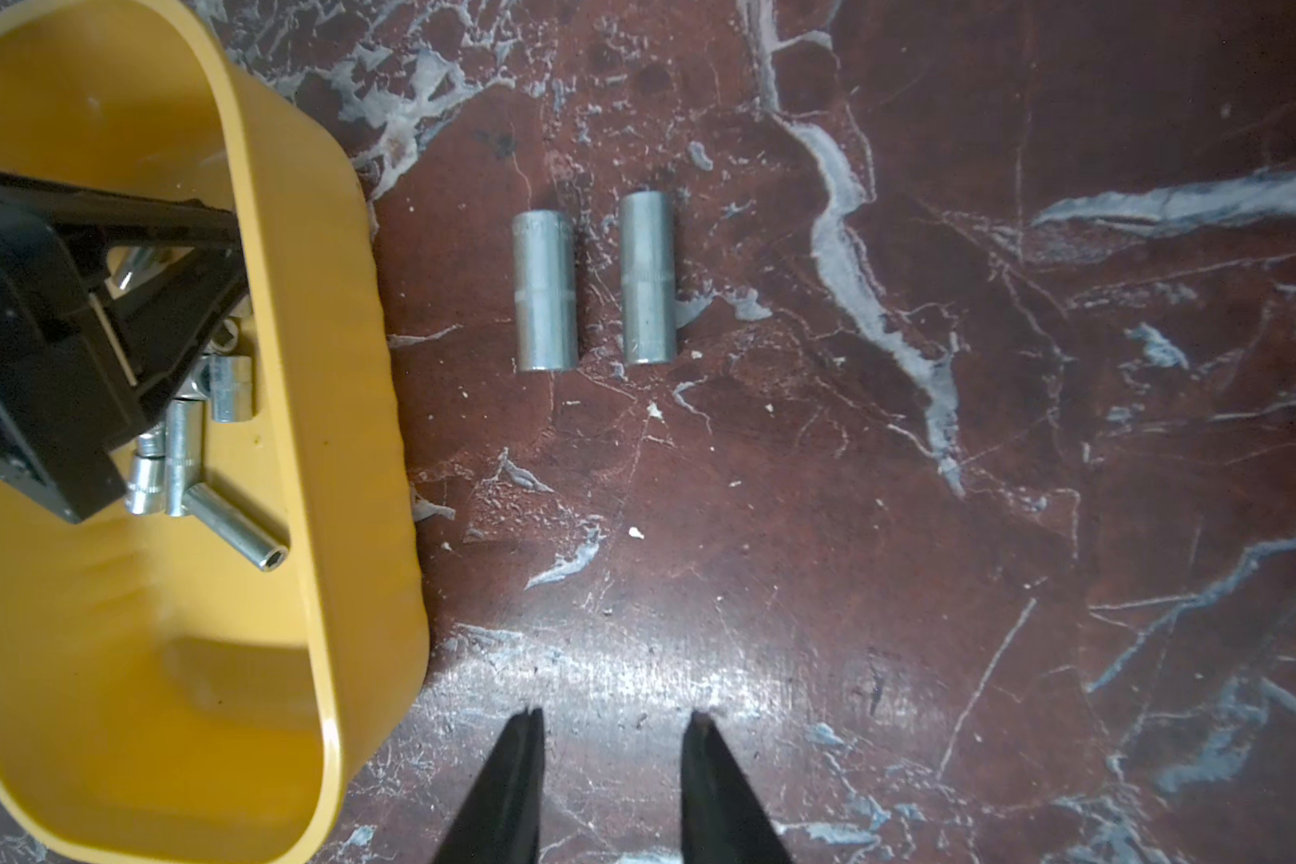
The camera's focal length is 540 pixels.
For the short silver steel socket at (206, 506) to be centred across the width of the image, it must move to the right.
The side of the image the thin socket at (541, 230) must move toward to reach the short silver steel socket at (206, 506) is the left.
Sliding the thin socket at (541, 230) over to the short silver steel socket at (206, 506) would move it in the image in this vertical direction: down.
